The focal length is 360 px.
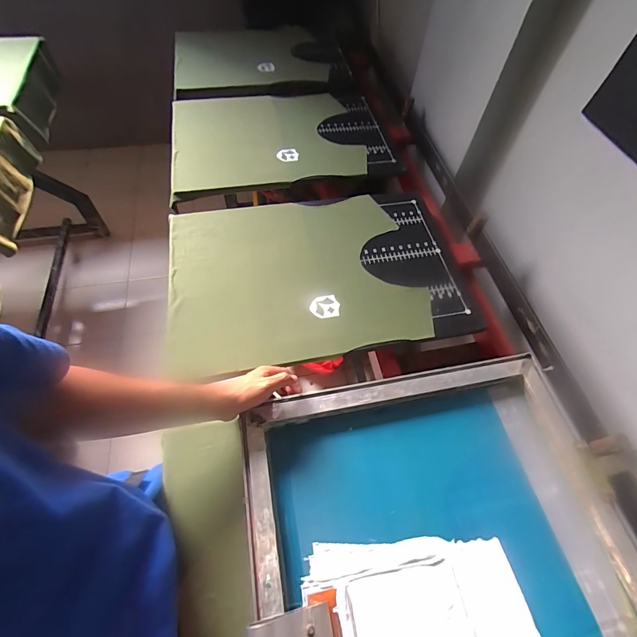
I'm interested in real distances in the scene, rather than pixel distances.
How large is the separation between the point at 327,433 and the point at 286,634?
9.33 inches

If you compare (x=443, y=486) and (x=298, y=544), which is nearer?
(x=298, y=544)

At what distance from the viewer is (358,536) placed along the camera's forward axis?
518mm

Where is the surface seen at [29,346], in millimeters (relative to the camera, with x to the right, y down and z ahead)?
(-268, 25, 343)

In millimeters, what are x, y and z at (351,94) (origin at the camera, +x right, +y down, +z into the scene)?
(108, -740, 1137)

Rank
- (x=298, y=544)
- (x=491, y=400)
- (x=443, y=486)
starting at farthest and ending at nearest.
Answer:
(x=491, y=400) → (x=443, y=486) → (x=298, y=544)

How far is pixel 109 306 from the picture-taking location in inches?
66.49

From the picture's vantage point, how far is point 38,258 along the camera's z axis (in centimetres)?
154.9

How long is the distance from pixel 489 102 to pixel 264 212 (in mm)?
552

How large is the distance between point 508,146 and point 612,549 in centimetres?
75.5

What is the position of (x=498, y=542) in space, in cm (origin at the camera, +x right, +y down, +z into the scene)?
(25.0, 30.7, 51.7)

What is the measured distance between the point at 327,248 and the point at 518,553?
1.952 feet

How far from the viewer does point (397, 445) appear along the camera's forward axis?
58.9 cm

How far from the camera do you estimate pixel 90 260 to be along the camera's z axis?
1601 mm

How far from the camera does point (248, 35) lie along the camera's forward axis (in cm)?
113.4

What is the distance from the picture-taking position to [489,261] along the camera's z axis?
2.507 feet

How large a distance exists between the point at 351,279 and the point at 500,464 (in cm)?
40.8

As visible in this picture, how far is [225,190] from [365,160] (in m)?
0.365

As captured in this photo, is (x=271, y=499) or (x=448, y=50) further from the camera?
(x=448, y=50)

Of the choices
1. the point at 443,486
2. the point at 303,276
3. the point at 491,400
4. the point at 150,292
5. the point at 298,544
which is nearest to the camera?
the point at 298,544

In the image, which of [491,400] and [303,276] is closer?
[491,400]

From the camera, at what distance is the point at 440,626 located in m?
0.476

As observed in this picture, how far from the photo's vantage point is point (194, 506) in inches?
21.17
